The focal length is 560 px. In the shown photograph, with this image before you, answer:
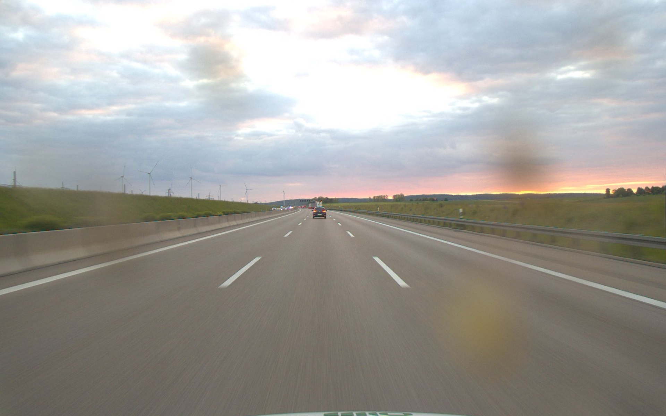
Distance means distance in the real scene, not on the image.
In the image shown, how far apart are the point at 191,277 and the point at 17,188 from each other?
5982cm

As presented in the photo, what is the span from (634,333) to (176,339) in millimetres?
5422

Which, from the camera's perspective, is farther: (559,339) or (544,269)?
(544,269)

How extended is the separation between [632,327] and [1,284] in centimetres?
1063

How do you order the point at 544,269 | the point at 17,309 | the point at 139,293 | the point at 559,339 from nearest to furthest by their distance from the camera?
the point at 559,339 < the point at 17,309 < the point at 139,293 < the point at 544,269

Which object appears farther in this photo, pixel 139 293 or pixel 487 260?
pixel 487 260

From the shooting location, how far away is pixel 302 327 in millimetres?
6966

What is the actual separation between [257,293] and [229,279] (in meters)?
1.91

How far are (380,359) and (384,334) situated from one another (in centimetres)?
104

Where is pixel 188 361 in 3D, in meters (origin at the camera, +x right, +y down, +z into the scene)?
(-1.47, 1.46, 5.47)

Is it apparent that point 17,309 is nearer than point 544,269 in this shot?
Yes

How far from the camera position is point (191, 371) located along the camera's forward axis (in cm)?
516

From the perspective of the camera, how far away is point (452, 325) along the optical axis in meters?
7.12

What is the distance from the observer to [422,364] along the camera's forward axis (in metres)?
5.43

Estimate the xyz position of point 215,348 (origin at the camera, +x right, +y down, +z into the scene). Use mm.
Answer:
(-1318, 1463, 5980)

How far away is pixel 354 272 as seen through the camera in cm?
1261

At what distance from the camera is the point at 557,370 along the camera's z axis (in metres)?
5.24

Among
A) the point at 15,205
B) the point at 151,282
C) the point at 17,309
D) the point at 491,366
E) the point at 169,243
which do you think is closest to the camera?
the point at 491,366

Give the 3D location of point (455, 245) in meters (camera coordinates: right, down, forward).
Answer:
(4.51, 1.50, 21.58)

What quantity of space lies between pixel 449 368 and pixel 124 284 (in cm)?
745

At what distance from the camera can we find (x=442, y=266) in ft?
46.5

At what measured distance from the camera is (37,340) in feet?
20.4

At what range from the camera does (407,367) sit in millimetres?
5271
